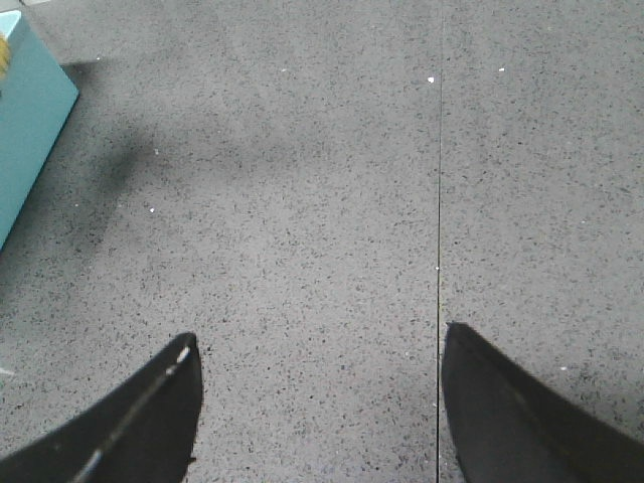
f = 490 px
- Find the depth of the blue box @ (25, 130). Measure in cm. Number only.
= 49.7
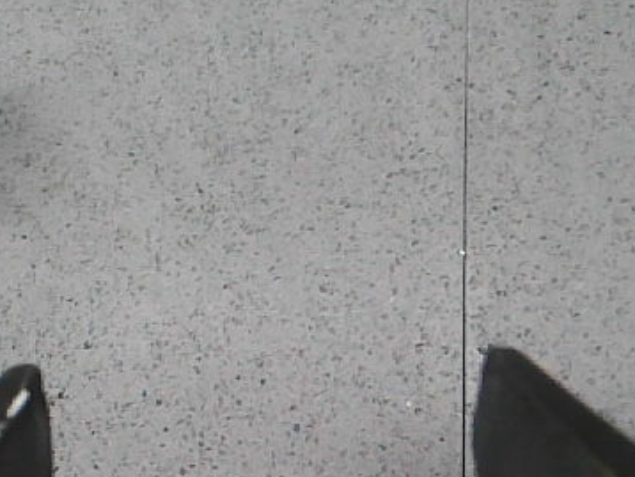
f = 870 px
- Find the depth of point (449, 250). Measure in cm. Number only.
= 36.0
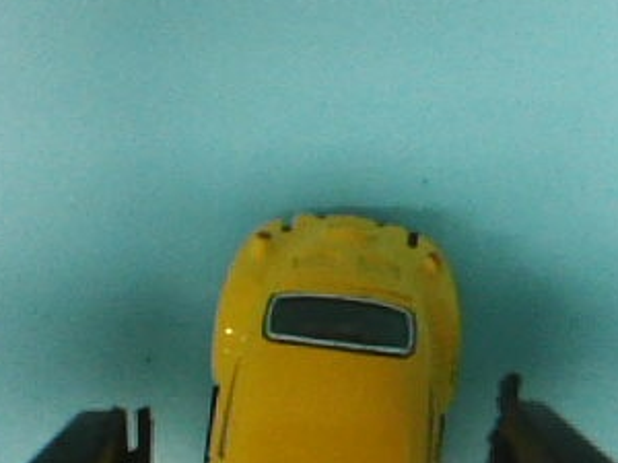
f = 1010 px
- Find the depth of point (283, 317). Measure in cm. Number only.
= 15.7
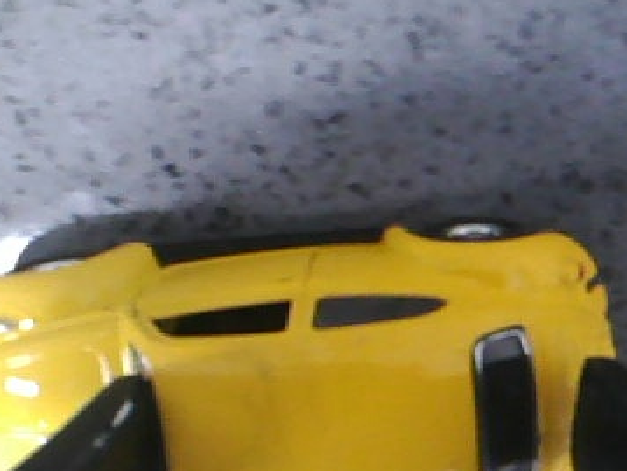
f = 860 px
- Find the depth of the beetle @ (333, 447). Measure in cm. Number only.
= 11.0
